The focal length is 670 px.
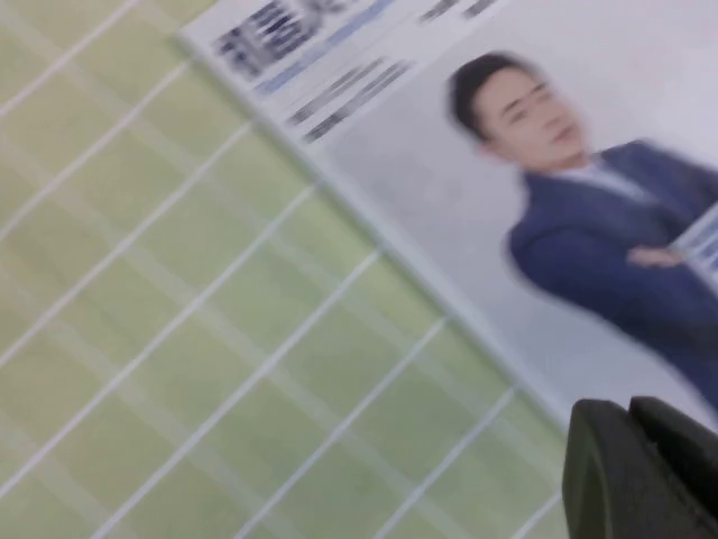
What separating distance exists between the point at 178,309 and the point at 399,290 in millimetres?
95

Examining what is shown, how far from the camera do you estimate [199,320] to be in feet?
0.940

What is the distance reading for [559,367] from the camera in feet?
0.937

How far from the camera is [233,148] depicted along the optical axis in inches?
12.00

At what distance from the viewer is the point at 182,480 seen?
272 millimetres

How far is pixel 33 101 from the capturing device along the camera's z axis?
0.997ft

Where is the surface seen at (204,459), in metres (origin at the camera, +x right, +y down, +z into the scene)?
(-0.063, 0.076, 0.274)

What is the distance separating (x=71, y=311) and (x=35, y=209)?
0.159 feet

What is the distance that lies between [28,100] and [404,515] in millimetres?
244

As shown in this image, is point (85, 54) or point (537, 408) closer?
point (537, 408)

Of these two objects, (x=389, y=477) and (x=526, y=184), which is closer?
(x=389, y=477)

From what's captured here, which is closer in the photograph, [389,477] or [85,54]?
[389,477]

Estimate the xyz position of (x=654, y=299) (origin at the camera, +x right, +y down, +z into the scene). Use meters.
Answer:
(0.127, 0.012, 0.293)

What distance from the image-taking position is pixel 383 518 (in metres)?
0.270

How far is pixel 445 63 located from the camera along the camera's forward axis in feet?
1.045

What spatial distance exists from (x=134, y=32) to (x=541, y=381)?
24.3cm

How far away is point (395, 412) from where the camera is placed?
280 millimetres

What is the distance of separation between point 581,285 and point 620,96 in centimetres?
9.6

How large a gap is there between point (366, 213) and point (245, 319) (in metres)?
0.071

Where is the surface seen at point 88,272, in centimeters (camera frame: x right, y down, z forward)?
(-11.6, 0.0, 28.9)

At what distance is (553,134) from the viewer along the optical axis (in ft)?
1.022
